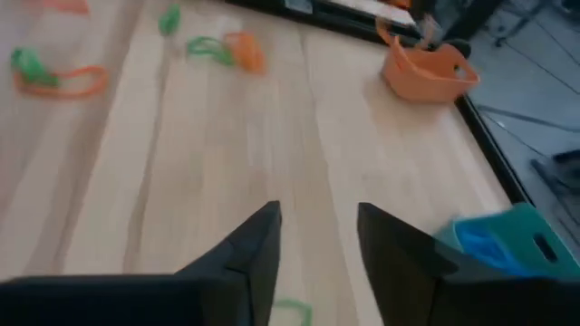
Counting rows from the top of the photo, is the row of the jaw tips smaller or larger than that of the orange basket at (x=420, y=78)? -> Larger
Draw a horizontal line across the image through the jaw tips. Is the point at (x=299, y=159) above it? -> Yes
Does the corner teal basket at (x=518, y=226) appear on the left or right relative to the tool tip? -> Right
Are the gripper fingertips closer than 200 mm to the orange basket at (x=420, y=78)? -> No
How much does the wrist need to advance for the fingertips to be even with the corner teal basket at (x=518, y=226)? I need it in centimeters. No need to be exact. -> Roughly 21 cm
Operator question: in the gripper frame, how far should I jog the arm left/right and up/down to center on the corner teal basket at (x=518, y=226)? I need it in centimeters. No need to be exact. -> 26 cm to the right, 14 cm down
